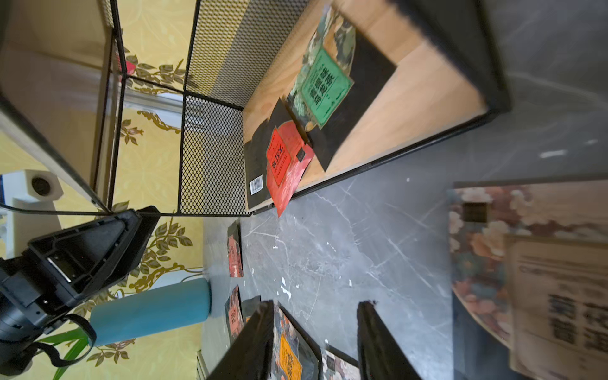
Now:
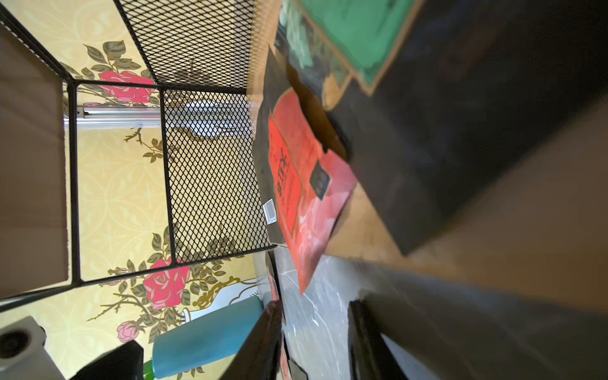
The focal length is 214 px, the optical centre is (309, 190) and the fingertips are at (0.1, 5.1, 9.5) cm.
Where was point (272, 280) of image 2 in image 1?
[234, 246]
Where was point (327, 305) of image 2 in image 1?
[286, 229]
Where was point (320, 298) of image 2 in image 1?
[282, 228]
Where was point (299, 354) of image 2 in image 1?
[254, 286]
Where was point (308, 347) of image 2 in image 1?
[265, 272]
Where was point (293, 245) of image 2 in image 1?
[278, 191]
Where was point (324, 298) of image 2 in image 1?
[285, 225]
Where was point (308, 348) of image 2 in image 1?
[264, 273]
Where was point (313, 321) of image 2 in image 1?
[273, 248]
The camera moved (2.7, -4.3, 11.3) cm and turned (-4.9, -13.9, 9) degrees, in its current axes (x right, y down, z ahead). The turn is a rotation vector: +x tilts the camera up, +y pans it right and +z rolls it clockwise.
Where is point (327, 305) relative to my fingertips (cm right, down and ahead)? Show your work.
Same point in image 1: (286, 229)
Lens distortion: small
Corrected for the turn = (286, 229) rotated by (4.9, 13.9, -9) degrees = (343, 210)
Disparity in y = 210 - 305 = -95 px
Pixels from centre = 210 - 190 = 20 px
Depth = (focal length × move down - pixels from centre × move ahead) / disparity = (214 × (-4.3) - 20 × 11.3) / (-95) = (-920.2 - 226) / (-95) = -1146.2 / (-95) = 12.1 cm
Right of the camera ≈ 1.0 cm
Down from the camera ≈ 6.1 cm
From the fingertips = (right, down, depth) - fingertips = (1.0, 6.1, 12.1) - (0.1, 5.1, 9.5) = (0.9, 1.0, 2.6) cm
Between the fingers? no
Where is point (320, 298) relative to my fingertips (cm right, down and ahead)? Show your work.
Same point in image 1: (282, 228)
Lens distortion: small
Corrected for the turn = (282, 228) rotated by (4.9, 13.9, -9) degrees = (339, 209)
Disparity in y = 209 - 298 = -89 px
Pixels from centre = 209 - 190 = 19 px
Depth = (focal length × move down - pixels from centre × move ahead) / disparity = (214 × (-4.3) - 19 × 11.3) / (-89) = (-920.2 - 214.7) / (-89) = -1134.9 / (-89) = 12.8 cm
Right of the camera ≈ 0.7 cm
Down from the camera ≈ 6.0 cm
From the fingertips = (right, down, depth) - fingertips = (0.7, 6.0, 12.8) - (0.1, 5.1, 9.5) = (0.6, 0.9, 3.3) cm
Between the fingers? no
